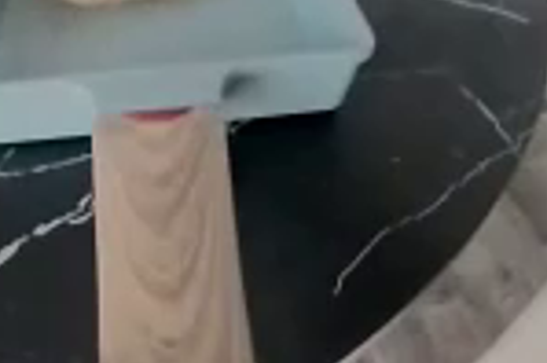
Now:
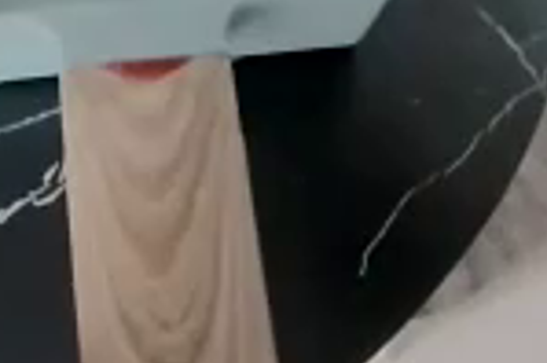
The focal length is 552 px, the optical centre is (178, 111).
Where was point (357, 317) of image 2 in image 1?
[330, 329]
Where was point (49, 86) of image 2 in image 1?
[84, 141]
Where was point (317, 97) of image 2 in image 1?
[310, 154]
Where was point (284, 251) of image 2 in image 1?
[271, 271]
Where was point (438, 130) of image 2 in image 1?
[414, 183]
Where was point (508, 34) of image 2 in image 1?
[487, 108]
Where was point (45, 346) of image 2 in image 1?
[65, 331]
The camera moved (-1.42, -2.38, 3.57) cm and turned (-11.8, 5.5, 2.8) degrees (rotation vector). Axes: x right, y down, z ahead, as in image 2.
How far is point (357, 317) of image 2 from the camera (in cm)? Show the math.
In image 1: (330, 329)
Lens distortion: too large to triangulate
Depth by eye ≈ 13.4 cm
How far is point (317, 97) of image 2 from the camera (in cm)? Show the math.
In image 1: (310, 154)
Lens distortion: small
Without the rotation = (310, 154) rotated by (11.8, -5.5, -2.8) degrees = (255, 35)
Shift in x = 255 - 317 = -62 px
Pixels from centre = 255 - 178 = 77 px
Depth = (focal length × move right - pixels from centre × move ahead) / shift = (552 × (-1.42) - 77 × 3.57) / (-62) = (-783.84 - 274.89) / (-62) = -1058.73 / (-62) = 17.1 cm
